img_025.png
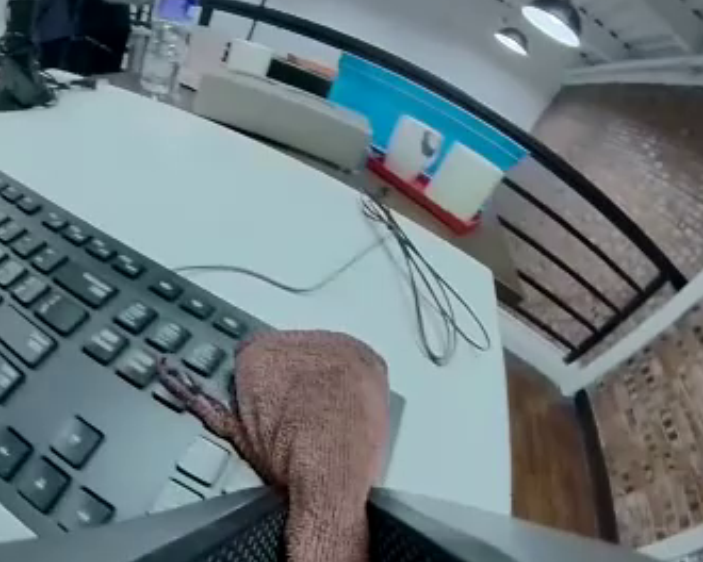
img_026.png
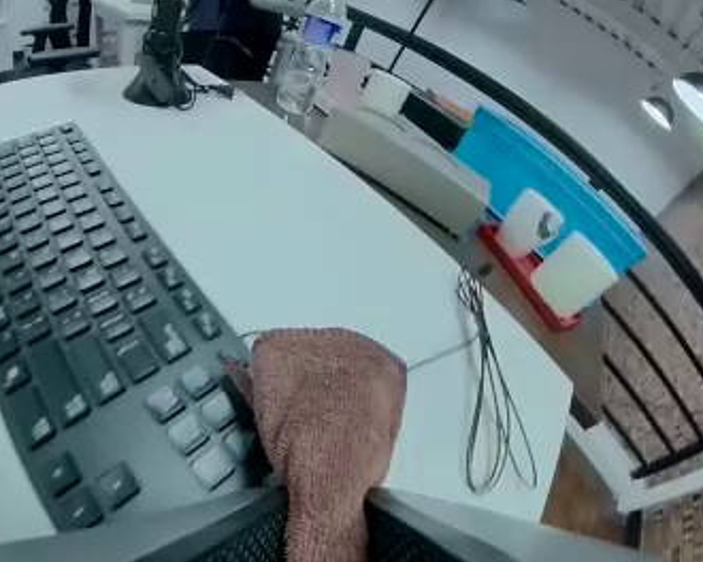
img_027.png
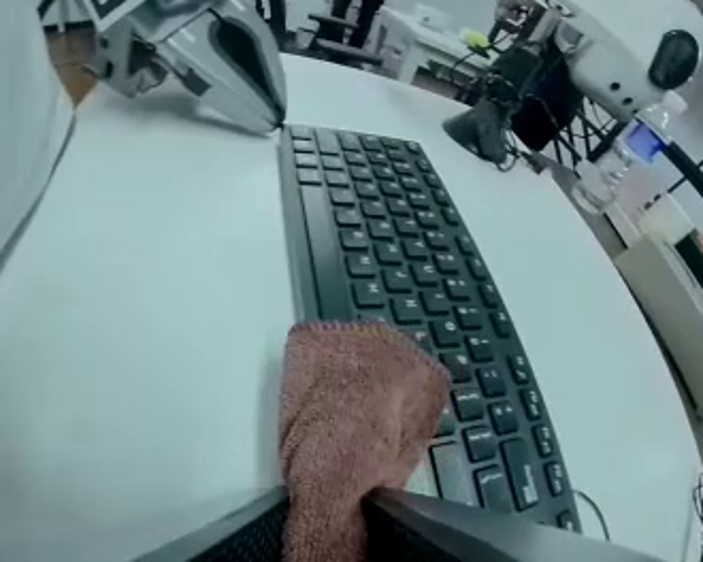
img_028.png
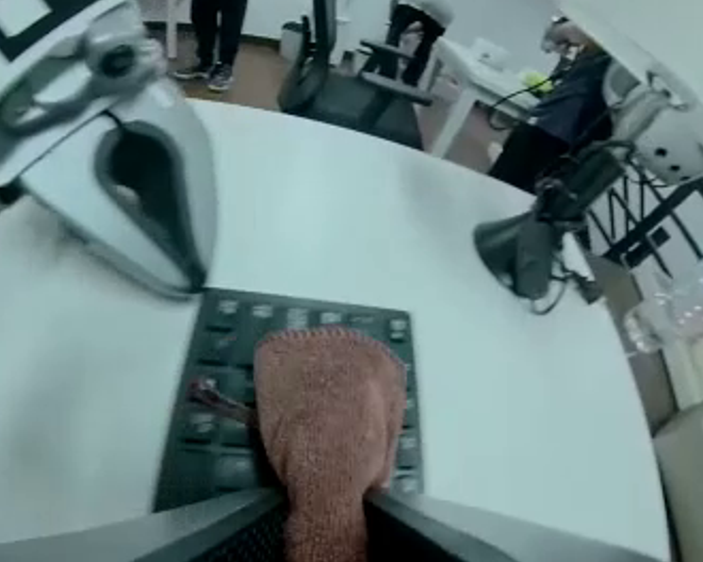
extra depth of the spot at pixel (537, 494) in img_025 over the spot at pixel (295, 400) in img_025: 102.4 cm
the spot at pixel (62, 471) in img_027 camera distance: 8.1 cm
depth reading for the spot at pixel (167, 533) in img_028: 5.4 cm
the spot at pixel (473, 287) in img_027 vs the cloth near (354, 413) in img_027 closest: The cloth near (354, 413) in img_027
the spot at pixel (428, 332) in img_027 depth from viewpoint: 15.9 cm
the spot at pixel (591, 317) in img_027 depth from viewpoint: 26.3 cm
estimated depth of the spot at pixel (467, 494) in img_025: 14.9 cm
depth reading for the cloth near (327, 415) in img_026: 10.4 cm
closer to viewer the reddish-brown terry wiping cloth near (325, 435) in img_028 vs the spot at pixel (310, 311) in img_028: The reddish-brown terry wiping cloth near (325, 435) in img_028
